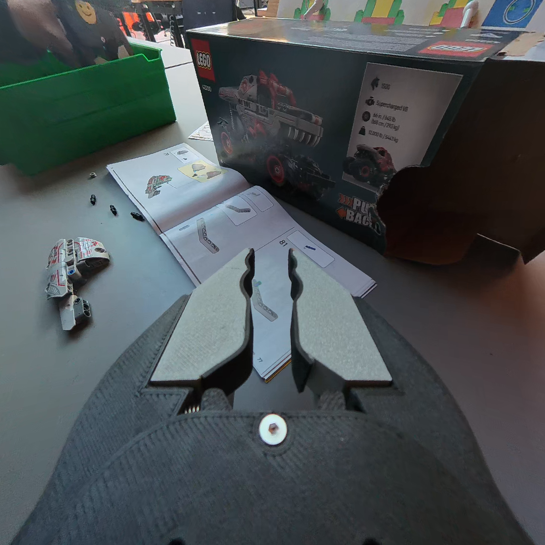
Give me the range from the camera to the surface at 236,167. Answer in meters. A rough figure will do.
Roughly 0.31 m

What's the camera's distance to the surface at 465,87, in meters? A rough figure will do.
Roughly 0.12 m

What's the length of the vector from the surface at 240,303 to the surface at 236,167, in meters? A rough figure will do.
Roughly 0.27 m

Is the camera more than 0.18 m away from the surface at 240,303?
No

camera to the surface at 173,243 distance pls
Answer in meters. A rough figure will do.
Roughly 0.22 m

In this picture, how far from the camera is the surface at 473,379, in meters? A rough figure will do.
Roughly 0.15 m

